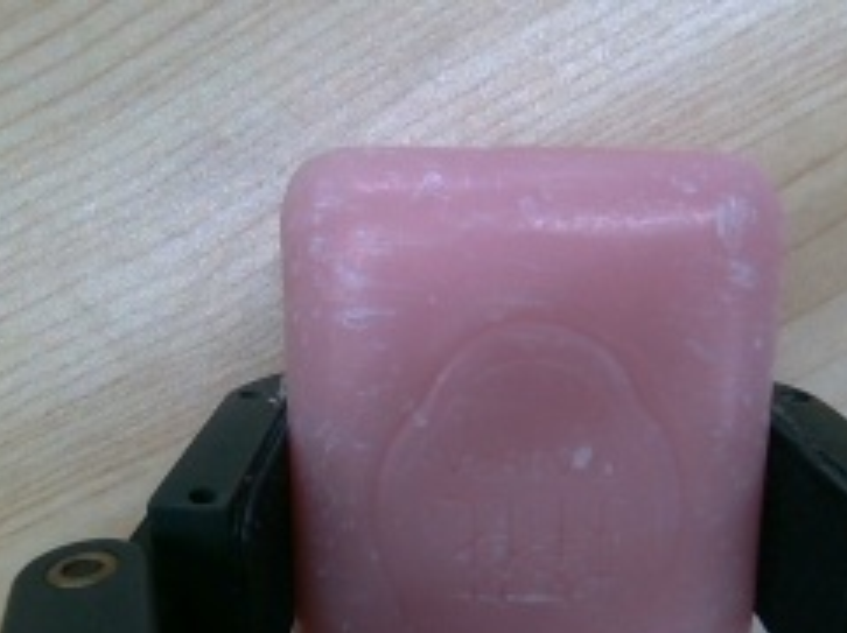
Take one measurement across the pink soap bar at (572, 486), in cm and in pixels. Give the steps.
True span: about 4.8 cm
Endpoints: (295, 486), (757, 486)
Span in the image = 757 - 295 = 462 px
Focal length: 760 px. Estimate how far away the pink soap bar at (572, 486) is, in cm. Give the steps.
Depth = focal length * true span / span in the image = 760 * 4.8 / 462 = 7.9 cm
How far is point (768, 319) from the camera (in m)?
0.075
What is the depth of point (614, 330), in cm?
7.3
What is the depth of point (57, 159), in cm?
10.6
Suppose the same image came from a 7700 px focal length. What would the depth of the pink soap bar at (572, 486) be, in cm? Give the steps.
Depth = focal length * true span / span in the image = 7700 * 4.8 / 462 = 80.0 cm
